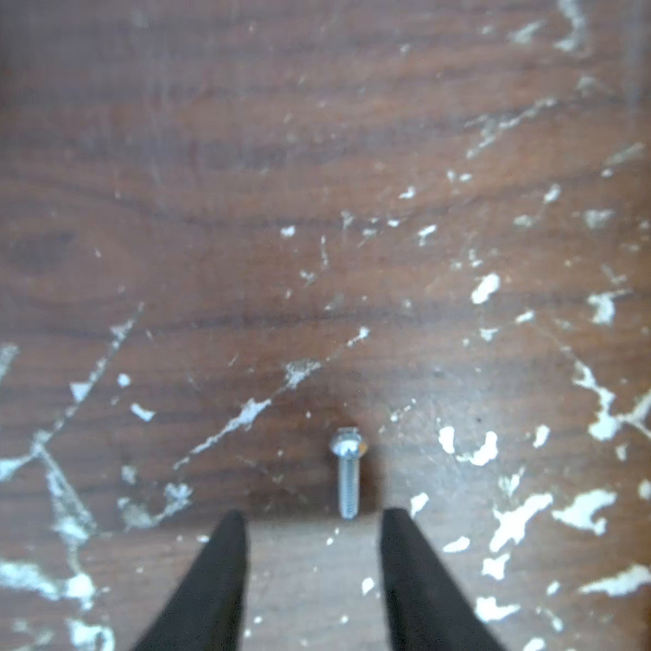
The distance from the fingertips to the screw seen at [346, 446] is 0.9 inches.
